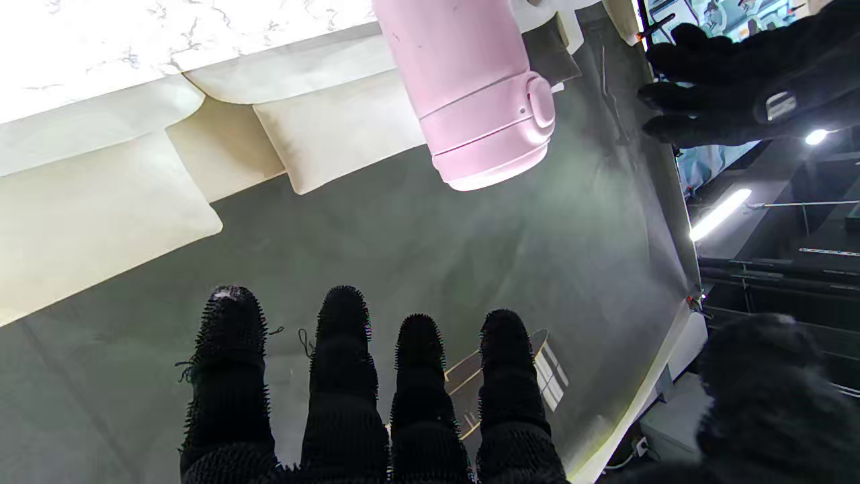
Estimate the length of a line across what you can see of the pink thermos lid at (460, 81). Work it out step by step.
Real span ~ 6.3 cm
Edges: (410, 101), (526, 56)
Apparent span = sqrt((526 - 410)**2 + (101 - 56)**2) = 124 px
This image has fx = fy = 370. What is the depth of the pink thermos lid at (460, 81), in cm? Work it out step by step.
Distance = focal length * real span / apparent span = 370 * 6.3 / 124 = 18.8 cm
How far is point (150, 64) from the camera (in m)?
0.336
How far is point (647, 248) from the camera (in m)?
1.185
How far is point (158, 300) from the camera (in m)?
0.470
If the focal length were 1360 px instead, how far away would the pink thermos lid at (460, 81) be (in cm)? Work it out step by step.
Distance = focal length * real span / apparent span = 1360 * 6.3 / 124 = 69.1 cm
